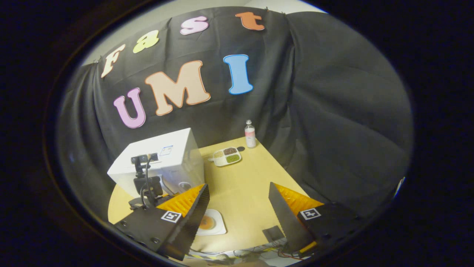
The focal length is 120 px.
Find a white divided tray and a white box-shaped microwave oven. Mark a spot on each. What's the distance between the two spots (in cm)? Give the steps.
White divided tray: at (221, 158), depth ≈ 69.0 cm
White box-shaped microwave oven: at (178, 166), depth ≈ 33.0 cm
Offset across the image ≈ 9.8 cm
Depth offset = 69.0 - 33.0 = 36.0 cm
Straight-line distance = √(offset across the image² + depth offset²) = √(9.8² + 36.0²) = 37.3 cm
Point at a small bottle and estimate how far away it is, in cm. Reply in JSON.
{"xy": [250, 141], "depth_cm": 72.7}
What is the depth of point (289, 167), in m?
1.086
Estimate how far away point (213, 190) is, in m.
0.492
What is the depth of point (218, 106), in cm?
72.3
